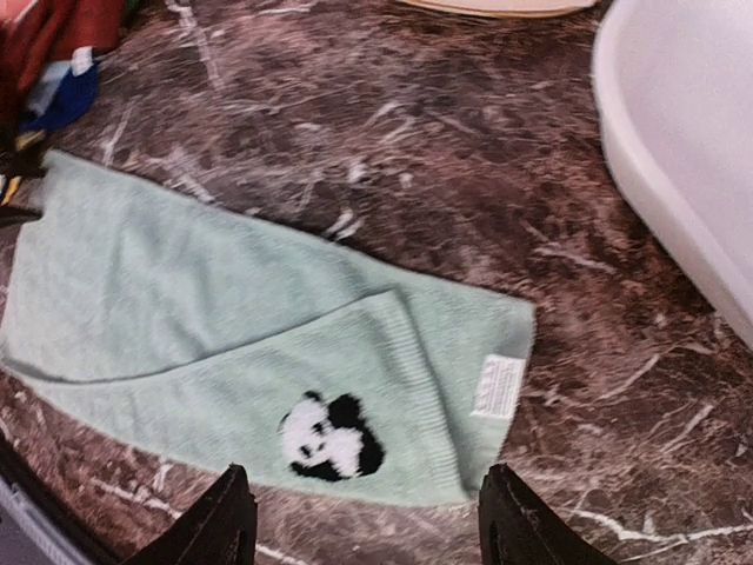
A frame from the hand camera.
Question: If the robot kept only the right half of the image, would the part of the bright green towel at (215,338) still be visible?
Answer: no

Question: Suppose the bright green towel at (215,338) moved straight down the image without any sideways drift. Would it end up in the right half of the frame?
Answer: no

